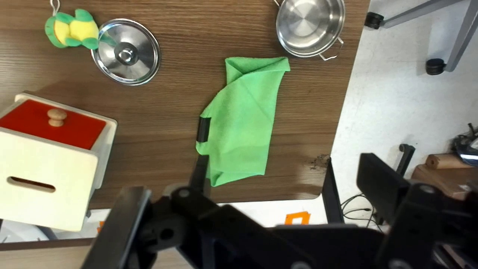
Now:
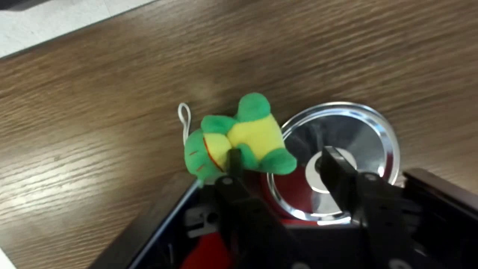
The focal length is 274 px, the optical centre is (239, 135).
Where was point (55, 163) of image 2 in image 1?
out of view
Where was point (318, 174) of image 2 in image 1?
[121, 54]
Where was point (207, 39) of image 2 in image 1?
out of view
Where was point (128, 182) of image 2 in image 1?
[17, 27]
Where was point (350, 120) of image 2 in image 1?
[137, 31]
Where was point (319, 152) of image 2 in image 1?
[122, 43]
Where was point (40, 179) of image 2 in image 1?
out of view
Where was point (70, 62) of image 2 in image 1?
out of view
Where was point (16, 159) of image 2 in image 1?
out of view
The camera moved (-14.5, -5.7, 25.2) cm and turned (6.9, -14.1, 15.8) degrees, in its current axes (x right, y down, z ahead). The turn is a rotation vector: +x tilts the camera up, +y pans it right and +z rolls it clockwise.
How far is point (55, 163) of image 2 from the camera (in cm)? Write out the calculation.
Match in image 1: out of view, so can't triangulate
Depth by eye ≈ 19.4 cm
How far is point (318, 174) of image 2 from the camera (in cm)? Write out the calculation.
Match in image 1: (121, 54)
Lens distortion: small
With the camera's turn undone = (121, 54) rotated by (-6.9, 14.1, -15.8) degrees = (184, 116)
Shift in x = 184 − 318 = -134 px
Pixels from centre = 184 − 239 = -55 px
Depth = (focal length × move right − pixels from centre × move ahead) ÷ shift = (274 × (-14.5) − (-55) × 25.2) ÷ (-134) = (-3973 − (-1386)) ÷ (-134) = -2587 ÷ (-134) = 19.3 cm
